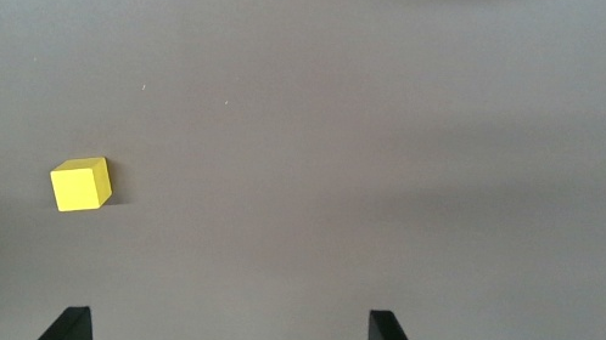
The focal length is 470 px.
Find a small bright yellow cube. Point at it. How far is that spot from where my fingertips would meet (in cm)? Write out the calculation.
Where the fingertips would meet: at (234, 322), depth ≈ 16.4 cm
Small bright yellow cube: at (80, 180), depth ≈ 53.7 cm
Ahead = object depth - fingertip depth = 53.7 - 16.4 = 37.3 cm
Right of the fingertips ≈ -20.1 cm
Down from the fingertips ≈ -2.6 cm
Total distance = sqrt(ahead^2 + right^2 + down^2) = sqrt(37.3^2 + (-20.1)^2 + (-2.6)^2) = 42.5 cm
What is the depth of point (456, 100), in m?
0.56
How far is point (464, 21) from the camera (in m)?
0.53
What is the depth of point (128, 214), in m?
0.60
